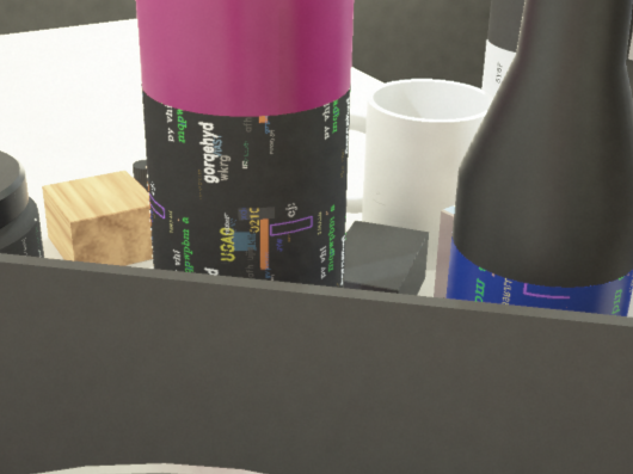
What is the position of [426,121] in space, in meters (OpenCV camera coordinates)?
(0.057, -0.060, 0.501)

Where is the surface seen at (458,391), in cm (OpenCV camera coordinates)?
(4.2, 4.5, 28.6)

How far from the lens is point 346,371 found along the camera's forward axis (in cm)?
28.9

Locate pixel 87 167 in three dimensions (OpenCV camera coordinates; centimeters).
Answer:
(-15.6, -4.7, 66.0)

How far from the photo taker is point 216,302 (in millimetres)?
286

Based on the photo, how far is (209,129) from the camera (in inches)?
12.73

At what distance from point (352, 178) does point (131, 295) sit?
37.5 centimetres

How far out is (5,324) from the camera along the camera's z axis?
0.30m

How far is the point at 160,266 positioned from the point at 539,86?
160mm

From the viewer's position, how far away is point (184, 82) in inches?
12.58

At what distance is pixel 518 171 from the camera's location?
286 millimetres

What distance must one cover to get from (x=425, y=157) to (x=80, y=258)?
19.3cm

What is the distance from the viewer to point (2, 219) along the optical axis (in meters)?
0.38

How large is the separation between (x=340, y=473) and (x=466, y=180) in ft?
0.33

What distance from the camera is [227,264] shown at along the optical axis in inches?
13.61

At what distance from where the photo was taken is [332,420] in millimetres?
299
